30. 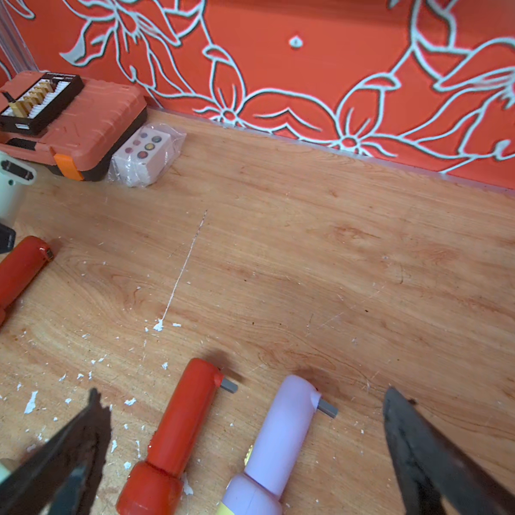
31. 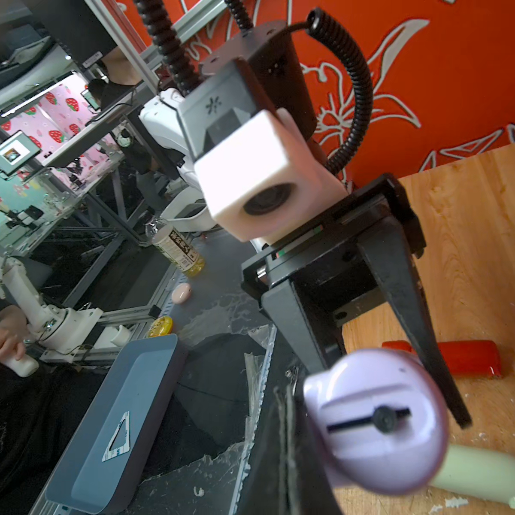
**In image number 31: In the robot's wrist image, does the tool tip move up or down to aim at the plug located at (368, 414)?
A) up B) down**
A) up

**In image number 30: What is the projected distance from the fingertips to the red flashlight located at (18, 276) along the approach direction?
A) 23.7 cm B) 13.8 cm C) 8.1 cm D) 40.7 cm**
A) 23.7 cm

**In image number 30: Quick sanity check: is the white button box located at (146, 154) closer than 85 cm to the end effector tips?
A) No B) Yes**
B) Yes

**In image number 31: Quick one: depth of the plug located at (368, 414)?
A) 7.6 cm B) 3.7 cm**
A) 7.6 cm

